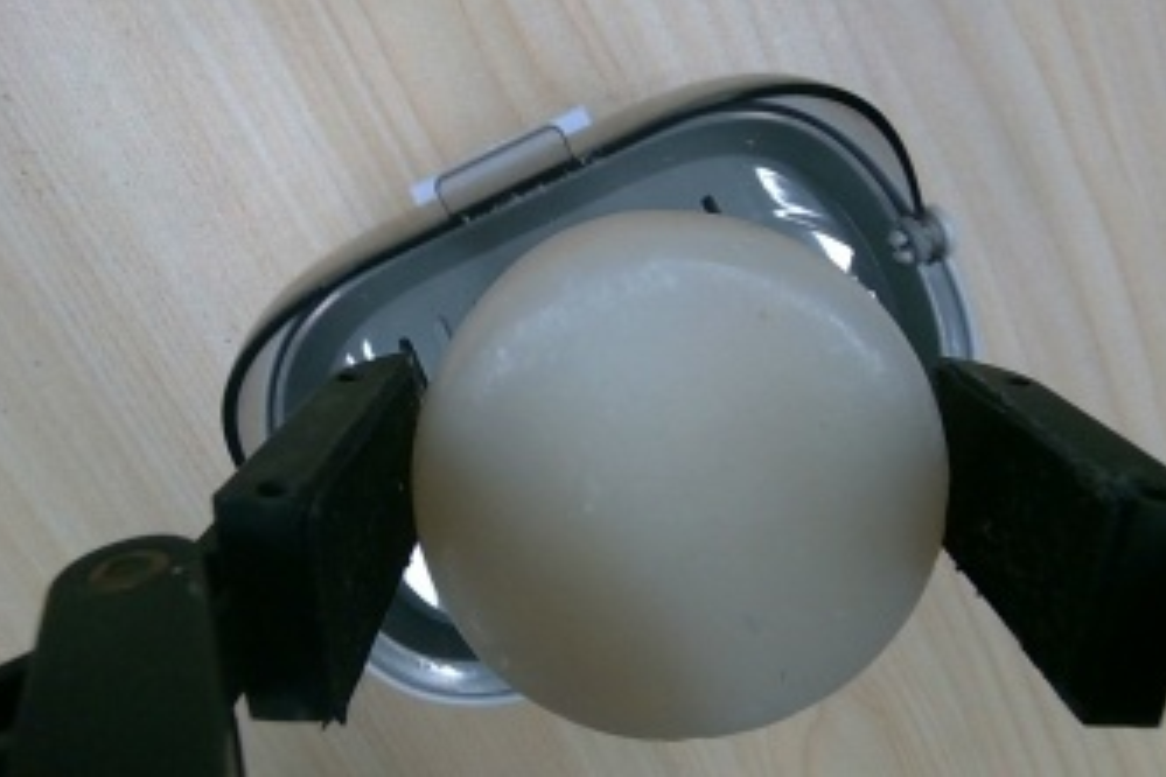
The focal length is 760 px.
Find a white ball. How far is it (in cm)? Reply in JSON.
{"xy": [684, 470], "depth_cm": 7.6}
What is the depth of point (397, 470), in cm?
8.4
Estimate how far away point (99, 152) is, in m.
0.163
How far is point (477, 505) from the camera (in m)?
0.079
